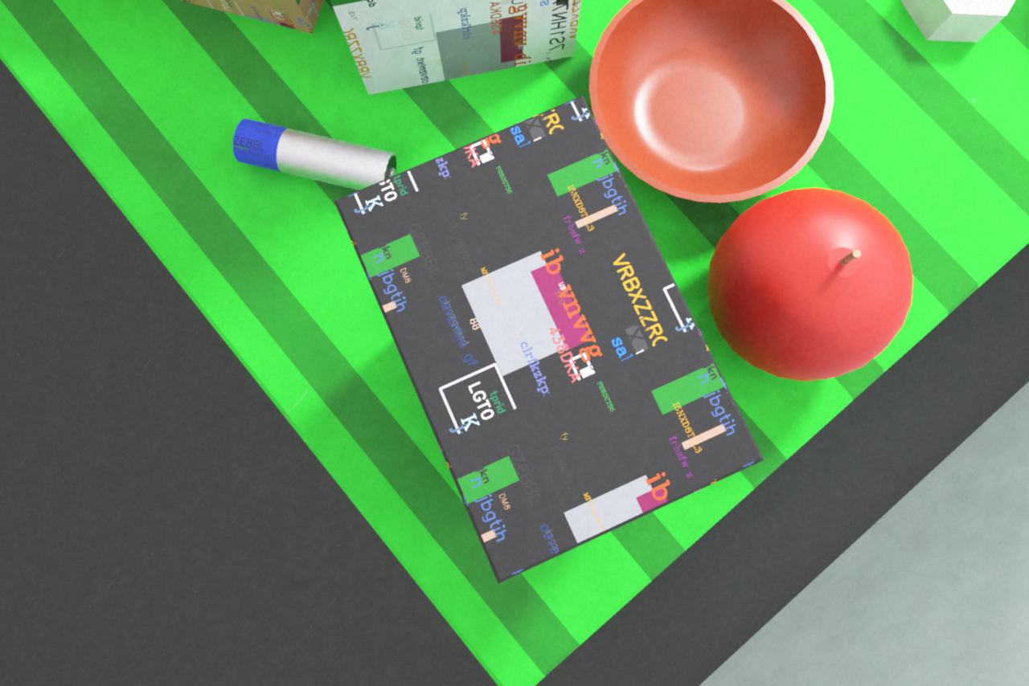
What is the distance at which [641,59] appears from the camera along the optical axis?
322mm

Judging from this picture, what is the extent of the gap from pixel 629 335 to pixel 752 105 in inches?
7.97

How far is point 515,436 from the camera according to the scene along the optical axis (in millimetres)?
162

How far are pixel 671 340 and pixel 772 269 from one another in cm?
10.6

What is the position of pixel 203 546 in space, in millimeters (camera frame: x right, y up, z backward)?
(-374, -245, -899)

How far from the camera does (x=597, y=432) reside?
162mm

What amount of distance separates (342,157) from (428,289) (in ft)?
0.525

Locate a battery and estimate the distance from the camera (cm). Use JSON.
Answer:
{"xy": [311, 155], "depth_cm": 30.6}

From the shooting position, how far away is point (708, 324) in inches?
12.28

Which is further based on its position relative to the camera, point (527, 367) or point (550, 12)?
point (550, 12)

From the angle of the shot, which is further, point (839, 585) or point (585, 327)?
point (839, 585)

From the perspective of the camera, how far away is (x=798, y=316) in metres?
0.251

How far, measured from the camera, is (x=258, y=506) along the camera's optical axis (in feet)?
2.973

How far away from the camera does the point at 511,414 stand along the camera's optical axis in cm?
16.3

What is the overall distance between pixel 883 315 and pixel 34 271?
1022 mm

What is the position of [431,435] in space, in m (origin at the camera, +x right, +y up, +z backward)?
(-0.034, -0.038, -0.305)

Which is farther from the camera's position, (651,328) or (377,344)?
(377,344)

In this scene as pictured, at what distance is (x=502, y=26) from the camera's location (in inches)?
11.71
